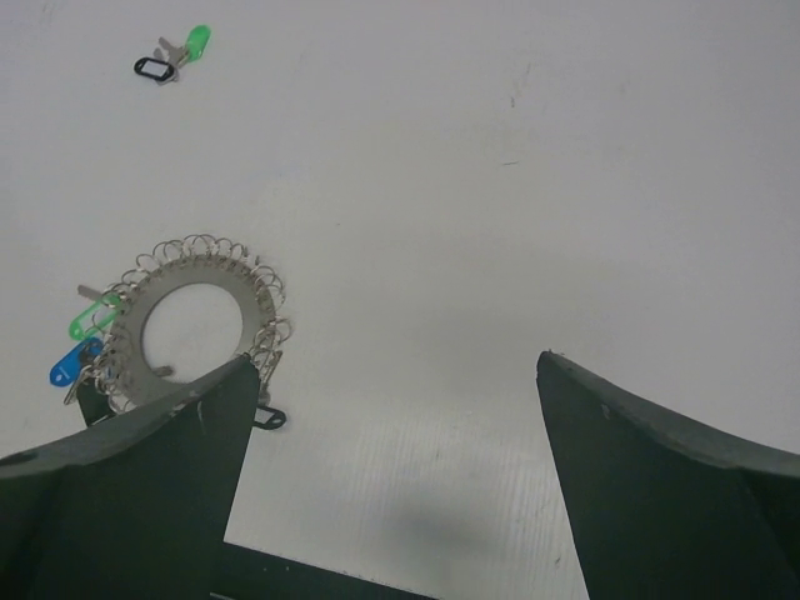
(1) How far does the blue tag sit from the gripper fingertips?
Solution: 36.6 centimetres.
